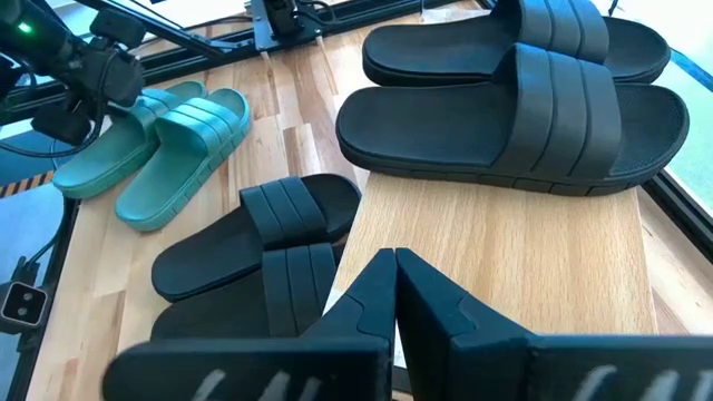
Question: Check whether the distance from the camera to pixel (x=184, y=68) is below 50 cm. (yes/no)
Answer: No.

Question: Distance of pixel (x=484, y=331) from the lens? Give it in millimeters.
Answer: The depth is 60 mm.

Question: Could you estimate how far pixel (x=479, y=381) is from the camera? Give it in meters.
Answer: Roughly 0.047 m.

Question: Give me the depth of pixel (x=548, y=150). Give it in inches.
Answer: 9.2 in, roughly.

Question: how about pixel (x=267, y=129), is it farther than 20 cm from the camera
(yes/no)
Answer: Yes.

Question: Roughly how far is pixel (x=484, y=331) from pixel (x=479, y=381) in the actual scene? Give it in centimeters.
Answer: About 1.4 cm, straight-line.

